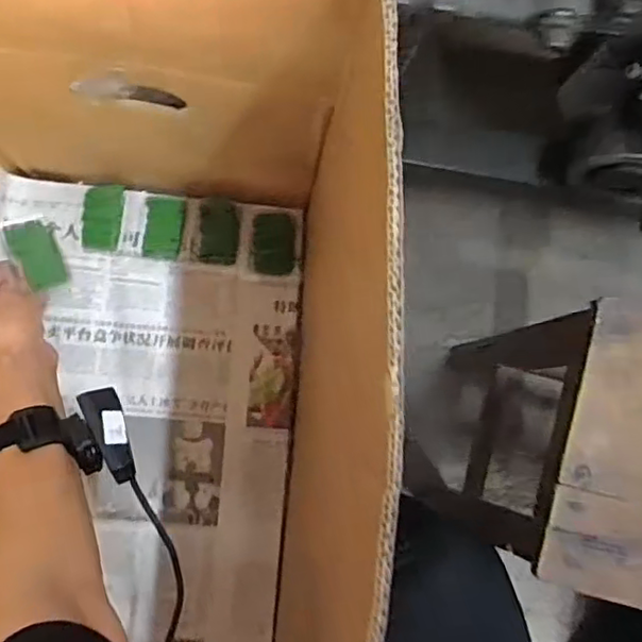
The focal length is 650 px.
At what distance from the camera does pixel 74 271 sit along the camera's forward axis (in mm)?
657

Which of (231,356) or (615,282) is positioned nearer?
(231,356)

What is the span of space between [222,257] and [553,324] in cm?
34.8

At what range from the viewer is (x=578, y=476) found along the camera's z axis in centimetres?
56.7

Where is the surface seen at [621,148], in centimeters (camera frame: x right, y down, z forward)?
(34.7, -20.0, 77.6)

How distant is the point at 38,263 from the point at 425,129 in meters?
0.734

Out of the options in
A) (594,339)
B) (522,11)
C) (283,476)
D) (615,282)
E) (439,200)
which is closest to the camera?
(522,11)

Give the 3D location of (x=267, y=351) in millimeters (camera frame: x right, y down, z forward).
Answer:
(-54, 31, 660)

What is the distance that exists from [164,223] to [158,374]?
15.5cm

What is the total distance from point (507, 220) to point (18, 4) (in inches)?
34.62

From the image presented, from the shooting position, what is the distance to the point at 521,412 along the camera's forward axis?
108.6 cm

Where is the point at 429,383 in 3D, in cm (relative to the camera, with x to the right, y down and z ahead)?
(18.0, 10.3, 108.5)

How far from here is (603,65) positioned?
68.4 cm

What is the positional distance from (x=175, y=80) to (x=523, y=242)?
0.784 m

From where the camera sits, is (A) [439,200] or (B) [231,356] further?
(A) [439,200]

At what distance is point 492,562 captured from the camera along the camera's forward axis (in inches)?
21.28

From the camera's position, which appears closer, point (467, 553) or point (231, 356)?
point (467, 553)

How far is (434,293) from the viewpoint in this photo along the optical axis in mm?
1128

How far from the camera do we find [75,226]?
668mm

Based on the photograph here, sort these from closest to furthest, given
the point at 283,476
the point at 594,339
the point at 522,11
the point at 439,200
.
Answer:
the point at 522,11 → the point at 594,339 → the point at 283,476 → the point at 439,200

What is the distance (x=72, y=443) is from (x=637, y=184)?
28.01 inches

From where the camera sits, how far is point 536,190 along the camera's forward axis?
0.969 meters

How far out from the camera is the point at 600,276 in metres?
1.192
